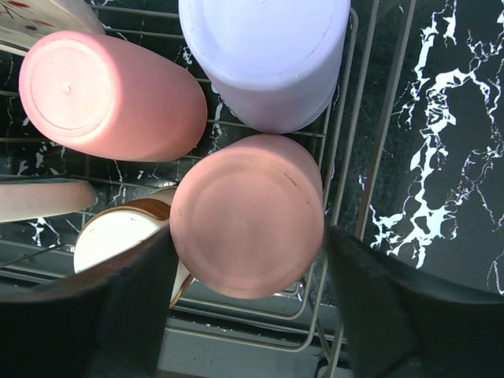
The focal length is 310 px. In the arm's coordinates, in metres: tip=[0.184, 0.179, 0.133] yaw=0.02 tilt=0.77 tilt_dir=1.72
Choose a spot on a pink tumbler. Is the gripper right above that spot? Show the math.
Pink tumbler: pixel (100, 94)
Spot straight below the gripper: (251, 232)
Error right in the picture ≈ -0.067 m
Error up in the picture ≈ 0.065 m
Picture right, in the arm's axes = (cos(yaw), sin(yaw)) = (cos(0.02), sin(0.02)) = (1.000, 0.020)
Picture up, in the arm's axes = (-sin(yaw), cos(yaw)) = (-0.020, 1.000)
Move = error right * picture right + error up * picture up = -0.067 * (1.000, 0.020) + 0.065 * (-0.020, 1.000) = (-0.068, 0.064) m
Target = tip + move = (0.184, 0.179) + (-0.068, 0.064) = (0.116, 0.243) m
Distance to move = sqrt((-0.068)^2 + 0.064^2) = 0.093 m
Lined up (within 0.02 m)? 0.093 >= 0.02, so no
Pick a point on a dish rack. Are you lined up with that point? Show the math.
Dish rack: pixel (319, 138)
Spot straight below the gripper: (251, 232)
Error right in the picture ≈ 0.041 m
Error up in the picture ≈ 0.052 m
Picture right, in the arm's axes = (cos(yaw), sin(yaw)) = (cos(0.02), sin(0.02)) = (1.000, 0.020)
Picture up, in the arm's axes = (-sin(yaw), cos(yaw)) = (-0.020, 1.000)
Move = error right * picture right + error up * picture up = 0.041 * (1.000, 0.020) + 0.052 * (-0.020, 1.000) = (0.040, 0.053) m
Target = tip + move = (0.184, 0.179) + (0.040, 0.053) = (0.224, 0.232) m
Distance to move = sqrt(0.040^2 + 0.053^2) = 0.066 m
Lined up (within 0.02 m)? 0.066 >= 0.02, so no
